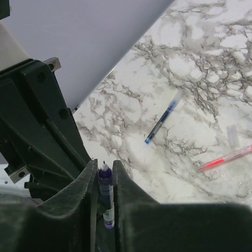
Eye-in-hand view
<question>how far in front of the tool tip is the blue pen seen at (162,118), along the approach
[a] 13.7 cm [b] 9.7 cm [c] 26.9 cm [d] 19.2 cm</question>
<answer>c</answer>
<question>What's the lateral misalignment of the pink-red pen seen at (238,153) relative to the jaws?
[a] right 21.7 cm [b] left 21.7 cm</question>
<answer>a</answer>
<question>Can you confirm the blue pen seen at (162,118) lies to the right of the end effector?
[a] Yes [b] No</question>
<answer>a</answer>
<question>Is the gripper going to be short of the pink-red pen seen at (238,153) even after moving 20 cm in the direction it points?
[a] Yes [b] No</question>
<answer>b</answer>
